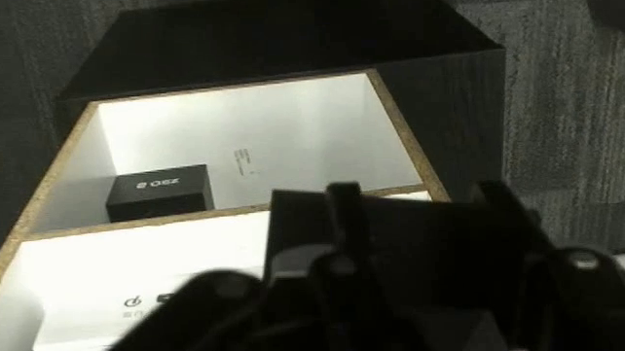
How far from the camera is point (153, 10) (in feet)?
3.912

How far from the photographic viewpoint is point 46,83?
4.113 feet

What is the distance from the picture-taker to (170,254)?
50.2 cm

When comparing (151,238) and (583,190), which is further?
(583,190)

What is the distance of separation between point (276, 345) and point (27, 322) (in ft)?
1.364

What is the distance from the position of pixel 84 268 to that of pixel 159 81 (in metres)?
0.354

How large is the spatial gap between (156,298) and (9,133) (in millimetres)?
920

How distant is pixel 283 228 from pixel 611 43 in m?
1.280

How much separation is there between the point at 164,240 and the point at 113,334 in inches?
3.02

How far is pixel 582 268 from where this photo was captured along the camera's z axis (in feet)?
0.385

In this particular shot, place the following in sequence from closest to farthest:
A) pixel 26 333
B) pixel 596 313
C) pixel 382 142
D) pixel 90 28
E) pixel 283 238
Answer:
pixel 596 313 → pixel 283 238 → pixel 26 333 → pixel 382 142 → pixel 90 28

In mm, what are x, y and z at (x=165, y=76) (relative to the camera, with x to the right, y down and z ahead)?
(-167, -112, 824)

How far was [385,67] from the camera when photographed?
0.791 metres

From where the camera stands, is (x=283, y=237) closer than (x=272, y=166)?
Yes

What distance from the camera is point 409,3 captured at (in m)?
1.032

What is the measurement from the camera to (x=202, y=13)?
113.3cm

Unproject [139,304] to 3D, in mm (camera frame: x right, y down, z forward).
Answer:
(-117, 88, 481)

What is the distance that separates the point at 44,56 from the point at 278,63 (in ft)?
1.942

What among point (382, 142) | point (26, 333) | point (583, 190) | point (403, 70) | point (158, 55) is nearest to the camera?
point (26, 333)

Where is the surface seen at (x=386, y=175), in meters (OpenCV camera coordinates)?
(0.068, 0.000, 0.666)

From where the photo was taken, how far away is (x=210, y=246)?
0.503 m

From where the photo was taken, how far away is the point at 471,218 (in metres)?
0.155

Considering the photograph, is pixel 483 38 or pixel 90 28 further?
pixel 90 28
